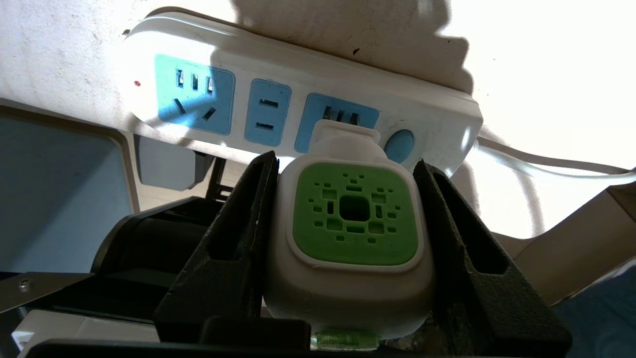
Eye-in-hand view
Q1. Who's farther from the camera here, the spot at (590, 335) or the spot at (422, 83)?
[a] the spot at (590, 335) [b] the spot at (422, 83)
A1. a

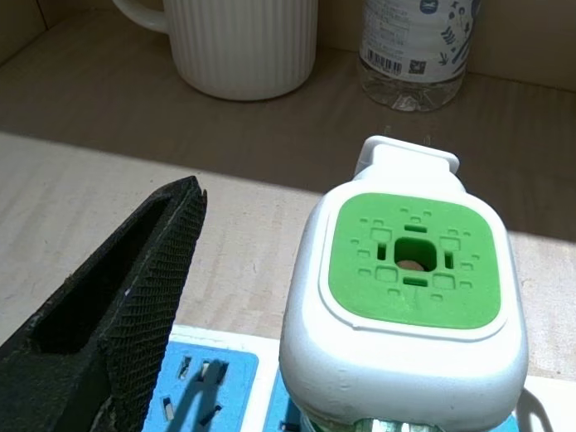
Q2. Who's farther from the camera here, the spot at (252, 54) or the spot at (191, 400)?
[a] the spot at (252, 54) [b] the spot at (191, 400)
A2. a

